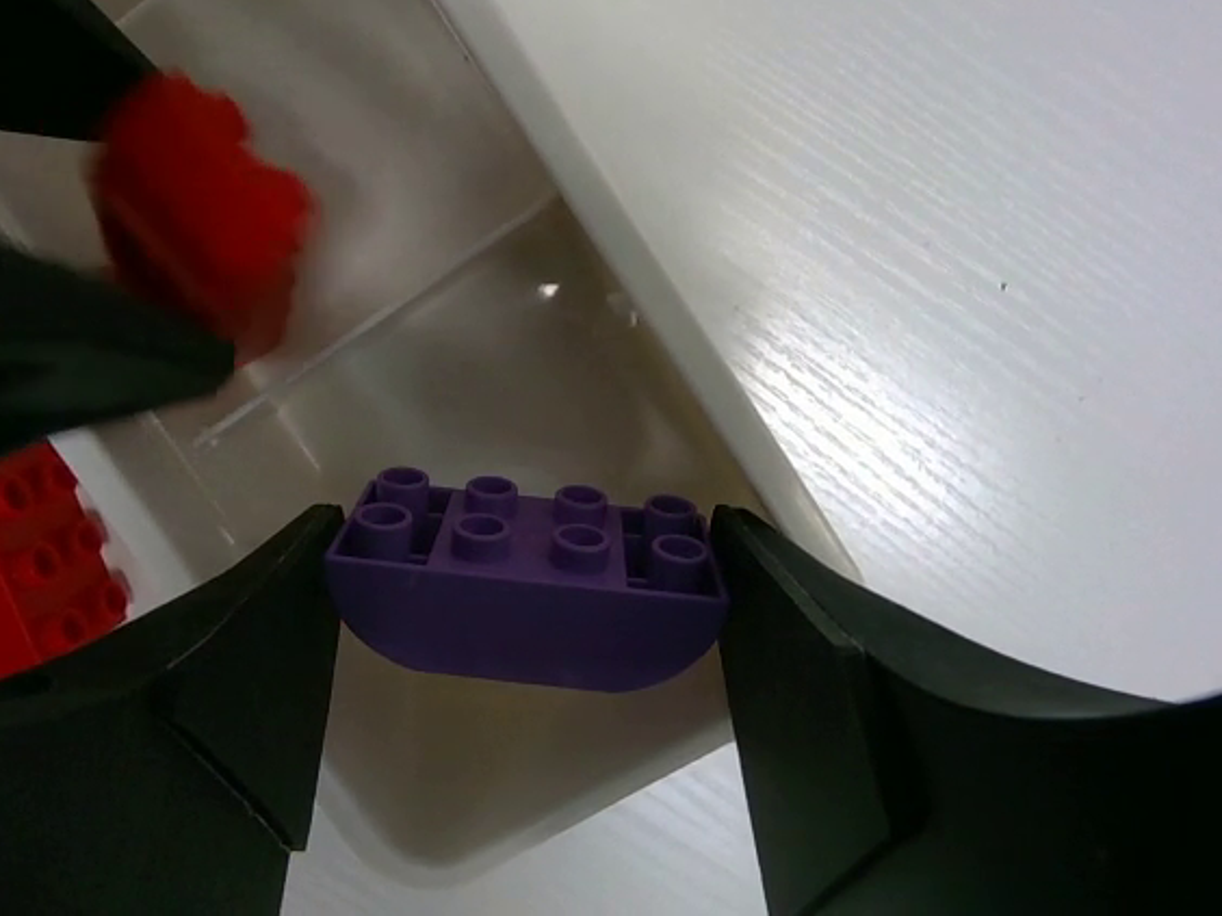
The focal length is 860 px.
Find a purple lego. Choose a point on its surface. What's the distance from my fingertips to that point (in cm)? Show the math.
Where the fingertips would meet: at (528, 531), depth ≈ 14.9 cm
Purple lego: at (525, 579), depth ≈ 11.9 cm
Ahead = object depth - fingertip depth = 11.9 - 14.9 = -3.0 cm
Right of the fingertips ≈ 0.0 cm
Down from the fingertips ≈ 0.2 cm
Distance = √(ahead² + right² + down²) = √((-3.0)² + 0.0² + 0.2²) = 3.0 cm
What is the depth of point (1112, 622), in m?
0.192
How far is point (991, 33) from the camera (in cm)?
17.3
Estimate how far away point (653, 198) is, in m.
0.184
